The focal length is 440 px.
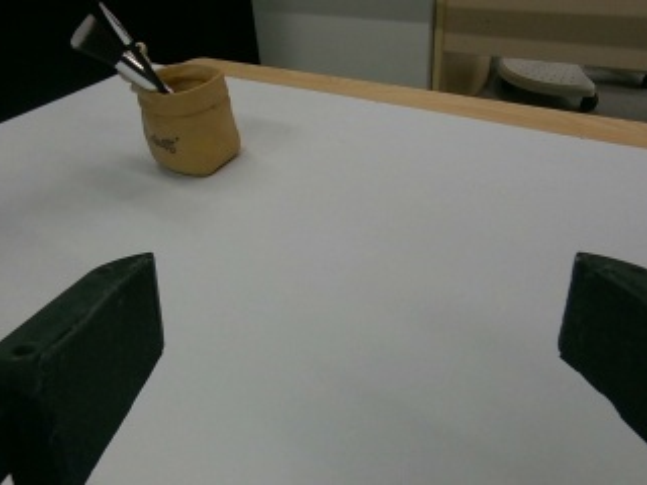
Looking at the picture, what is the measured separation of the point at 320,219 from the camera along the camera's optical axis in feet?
1.061

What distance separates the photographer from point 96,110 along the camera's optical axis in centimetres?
54.2

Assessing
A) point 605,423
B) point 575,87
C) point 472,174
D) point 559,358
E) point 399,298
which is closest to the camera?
point 605,423

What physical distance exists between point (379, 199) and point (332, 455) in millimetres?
196

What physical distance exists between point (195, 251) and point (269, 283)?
6.8 centimetres

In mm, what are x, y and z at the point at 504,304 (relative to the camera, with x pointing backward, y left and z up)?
(-247, -101, -35)

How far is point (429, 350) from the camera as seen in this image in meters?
0.228

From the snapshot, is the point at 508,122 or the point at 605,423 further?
the point at 508,122

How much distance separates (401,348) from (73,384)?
0.614 ft

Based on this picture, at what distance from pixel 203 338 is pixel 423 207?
179 millimetres

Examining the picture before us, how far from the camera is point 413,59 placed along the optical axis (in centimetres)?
147.2

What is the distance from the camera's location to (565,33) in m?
1.239

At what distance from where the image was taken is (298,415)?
0.207m

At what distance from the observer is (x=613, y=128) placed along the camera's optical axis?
0.419m

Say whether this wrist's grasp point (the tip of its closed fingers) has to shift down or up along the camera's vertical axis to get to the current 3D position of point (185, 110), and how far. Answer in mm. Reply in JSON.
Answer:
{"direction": "up", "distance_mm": 112}

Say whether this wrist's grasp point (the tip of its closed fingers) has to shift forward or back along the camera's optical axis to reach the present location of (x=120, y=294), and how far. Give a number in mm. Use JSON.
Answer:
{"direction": "back", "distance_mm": 36}

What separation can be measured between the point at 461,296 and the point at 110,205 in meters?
0.290

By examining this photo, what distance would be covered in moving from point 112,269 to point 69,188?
0.370 metres

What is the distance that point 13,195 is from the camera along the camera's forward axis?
1.300ft

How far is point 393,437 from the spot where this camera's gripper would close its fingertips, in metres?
0.117

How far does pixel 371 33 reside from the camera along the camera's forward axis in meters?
1.476

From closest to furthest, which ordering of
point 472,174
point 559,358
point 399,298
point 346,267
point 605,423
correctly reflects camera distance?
1. point 605,423
2. point 559,358
3. point 399,298
4. point 346,267
5. point 472,174

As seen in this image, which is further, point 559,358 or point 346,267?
point 346,267

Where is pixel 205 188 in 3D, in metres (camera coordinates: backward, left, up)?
(-0.372, 0.100, 0.045)

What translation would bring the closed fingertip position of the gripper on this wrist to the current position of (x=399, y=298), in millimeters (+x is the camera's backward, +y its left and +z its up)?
(-145, -36, -26)

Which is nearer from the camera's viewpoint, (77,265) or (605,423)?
(605,423)

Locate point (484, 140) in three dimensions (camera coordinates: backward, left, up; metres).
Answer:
(-0.389, -0.142, 0.091)
